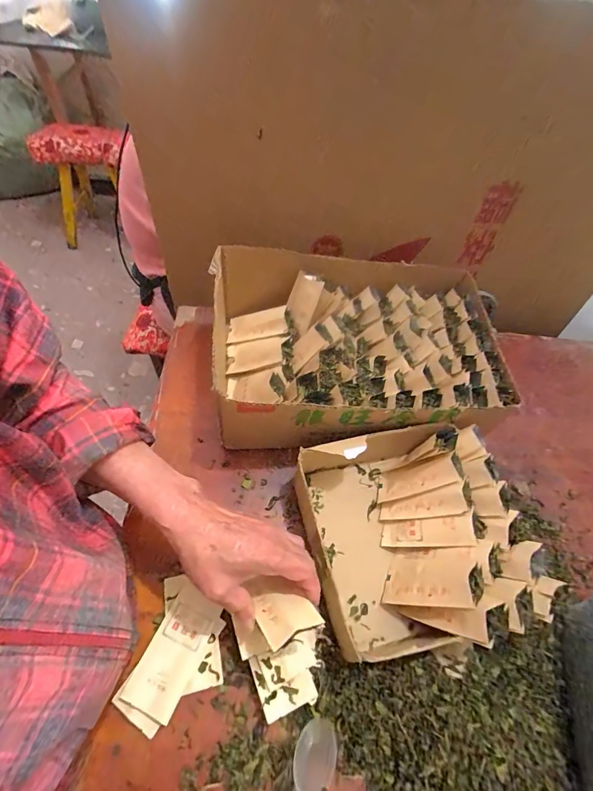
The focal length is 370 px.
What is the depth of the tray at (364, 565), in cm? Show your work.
Edges: (391, 430), (391, 659)
Real size: about 26.5 cm
Apparent size = 659 - 430 = 229 px
Distance = focal length * real size / apparent size = 370 * 26.5 / 229 = 42.8 cm
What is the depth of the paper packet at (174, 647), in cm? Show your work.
Edges: (200, 592), (137, 727)
Real size: about 15.2 cm
Apparent size = sqrt((200 - 137)^2 + (727 - 592)^2) = 149 px
Distance = focal length * real size / apparent size = 370 * 15.2 / 149 = 37.7 cm
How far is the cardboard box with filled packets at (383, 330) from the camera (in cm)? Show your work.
Edges: (212, 342), (495, 332)
Real size: about 41.7 cm
Apparent size = sqrt((495 - 212)^2 + (342 - 332)^2) = 283 px
Distance = focal length * real size / apparent size = 370 * 41.7 / 283 = 54.5 cm
